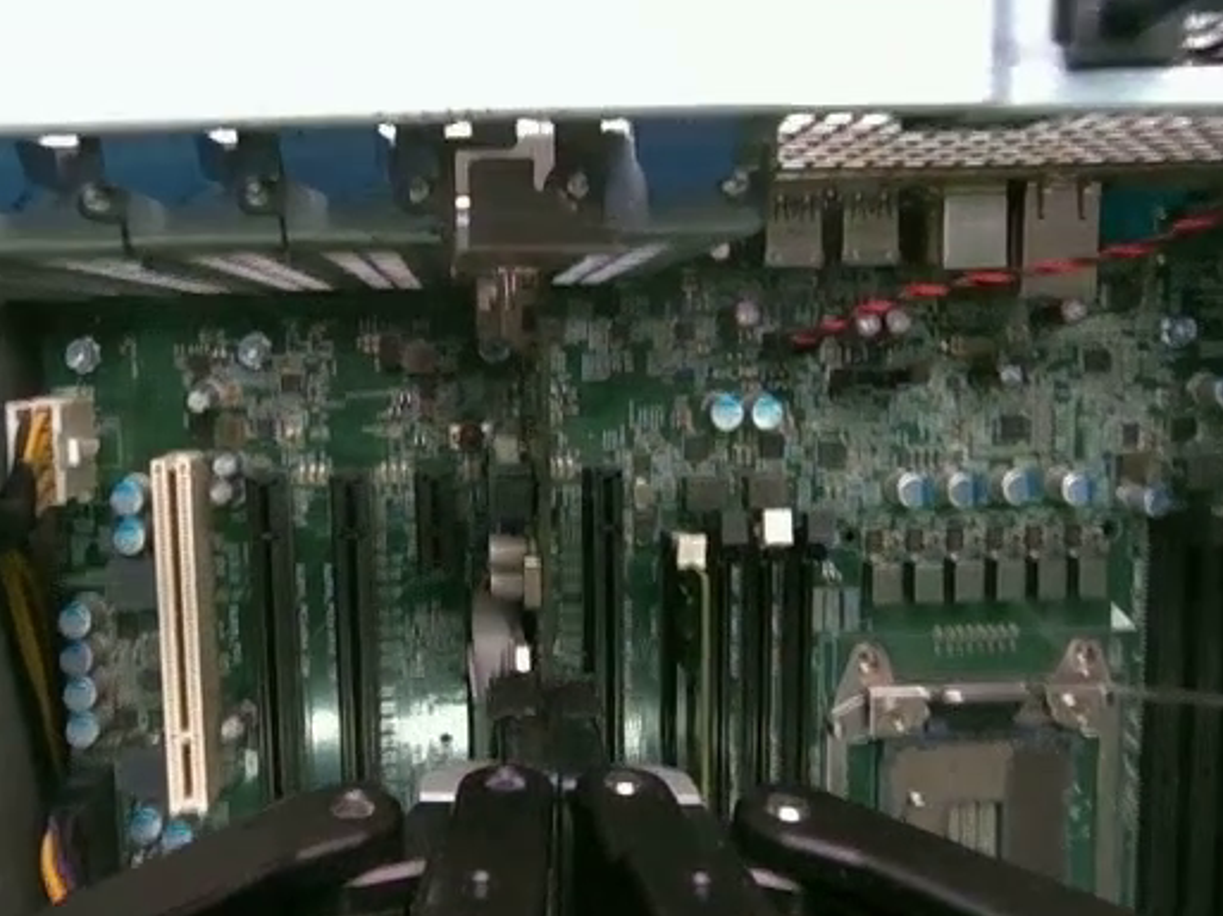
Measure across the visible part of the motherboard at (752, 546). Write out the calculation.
Real size ~ 27.5 cm
Edge pixels: (58, 546), (1147, 546)
Size in the image = 1147 - 58 = 1089 px
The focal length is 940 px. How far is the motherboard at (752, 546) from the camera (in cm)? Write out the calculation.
Distance from the camera = focal length * real size / size in the image = 940 * 27.5 / 1089 = 23.7 cm
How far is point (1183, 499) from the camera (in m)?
0.234
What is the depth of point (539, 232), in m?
0.121
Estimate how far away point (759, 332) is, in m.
0.231
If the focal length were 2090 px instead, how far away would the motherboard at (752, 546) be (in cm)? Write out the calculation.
Distance from the camera = focal length * real size / size in the image = 2090 * 27.5 / 1089 = 52.8 cm
